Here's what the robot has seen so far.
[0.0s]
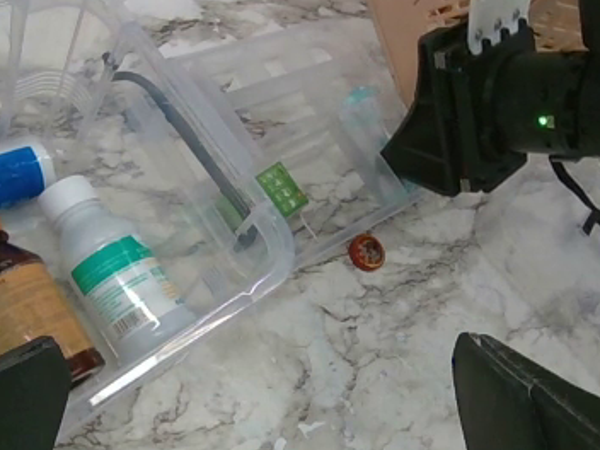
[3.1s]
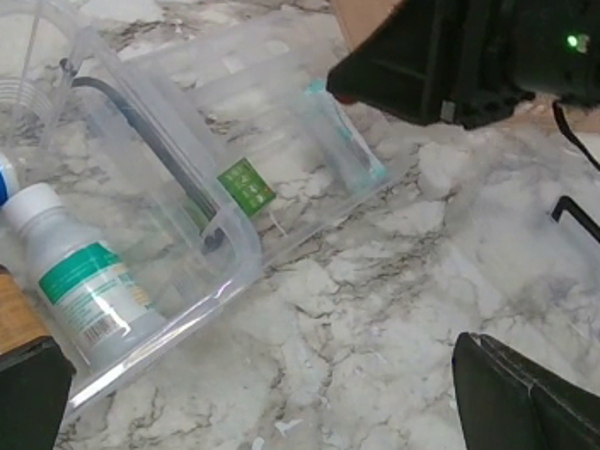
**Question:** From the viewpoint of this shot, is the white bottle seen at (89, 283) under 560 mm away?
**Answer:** Yes.

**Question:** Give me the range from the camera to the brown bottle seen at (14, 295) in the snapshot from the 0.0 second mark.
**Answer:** 296 mm.

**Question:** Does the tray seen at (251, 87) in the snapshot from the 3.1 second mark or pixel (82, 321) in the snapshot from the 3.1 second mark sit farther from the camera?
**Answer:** The tray seen at (251, 87) in the snapshot from the 3.1 second mark.

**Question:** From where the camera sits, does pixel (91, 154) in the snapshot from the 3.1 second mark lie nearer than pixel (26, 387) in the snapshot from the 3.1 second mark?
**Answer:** No.

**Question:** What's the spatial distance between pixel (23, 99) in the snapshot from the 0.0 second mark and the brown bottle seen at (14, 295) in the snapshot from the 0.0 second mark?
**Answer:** 149 mm.

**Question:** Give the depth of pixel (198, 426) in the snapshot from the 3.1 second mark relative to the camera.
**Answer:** 360 mm.

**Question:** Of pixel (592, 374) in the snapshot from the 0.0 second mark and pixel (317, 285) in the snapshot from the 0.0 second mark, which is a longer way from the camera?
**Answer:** Pixel (592, 374) in the snapshot from the 0.0 second mark.

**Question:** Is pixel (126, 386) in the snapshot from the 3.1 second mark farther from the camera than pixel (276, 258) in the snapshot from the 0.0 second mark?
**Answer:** Yes.

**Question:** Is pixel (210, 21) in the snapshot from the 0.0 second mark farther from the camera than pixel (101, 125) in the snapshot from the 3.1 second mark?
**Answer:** Yes.

